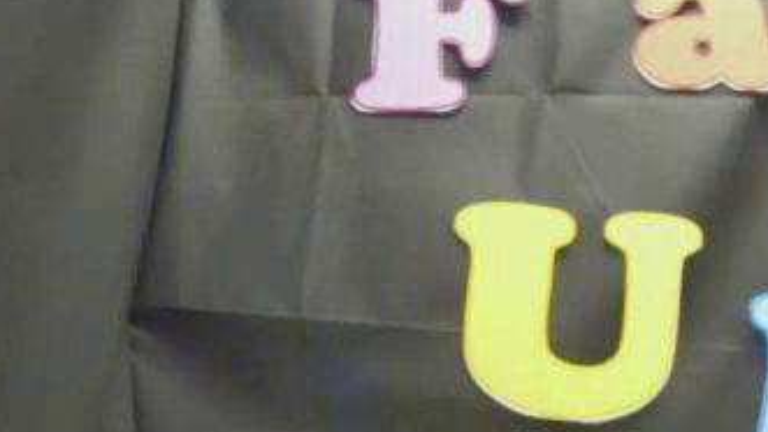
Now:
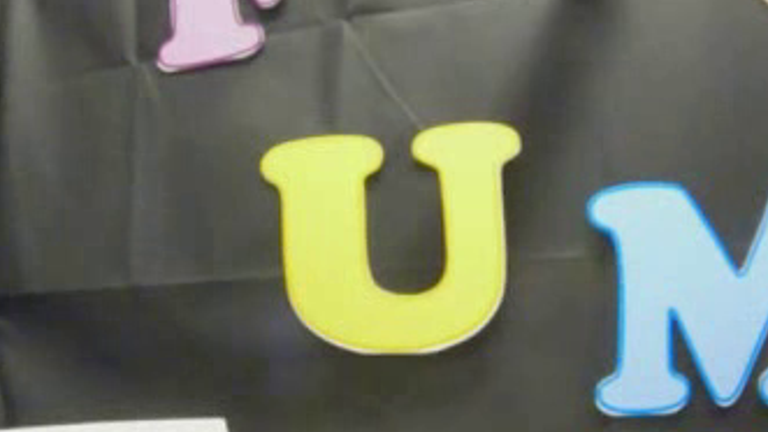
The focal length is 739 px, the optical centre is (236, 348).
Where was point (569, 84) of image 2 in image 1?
[746, 191]
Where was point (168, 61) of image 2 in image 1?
[364, 101]
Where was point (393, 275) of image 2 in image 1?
[568, 345]
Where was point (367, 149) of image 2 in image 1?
[562, 223]
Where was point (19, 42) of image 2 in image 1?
[200, 53]
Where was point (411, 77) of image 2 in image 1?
[604, 160]
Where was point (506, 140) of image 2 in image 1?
[691, 235]
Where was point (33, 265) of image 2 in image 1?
[191, 281]
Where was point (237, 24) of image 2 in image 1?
[441, 78]
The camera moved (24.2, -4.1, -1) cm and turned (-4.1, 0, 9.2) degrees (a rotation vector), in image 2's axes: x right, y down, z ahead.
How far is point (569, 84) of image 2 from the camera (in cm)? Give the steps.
In image 1: (746, 191)
Lens distortion: too large to triangulate
Depth: about 84.2 cm
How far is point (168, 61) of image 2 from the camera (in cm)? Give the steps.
In image 1: (364, 101)
Lens distortion: too large to triangulate
Depth: about 113.6 cm
